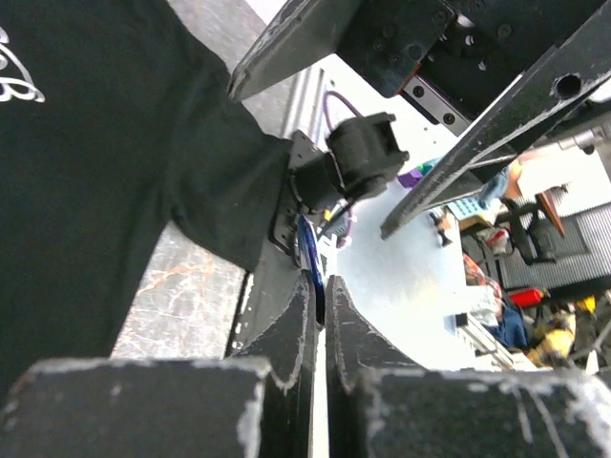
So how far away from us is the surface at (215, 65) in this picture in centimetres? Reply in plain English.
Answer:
Roughly 48.8 cm.
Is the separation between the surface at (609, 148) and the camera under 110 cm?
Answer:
Yes.
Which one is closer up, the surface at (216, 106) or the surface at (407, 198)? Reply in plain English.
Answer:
The surface at (407, 198), I think.
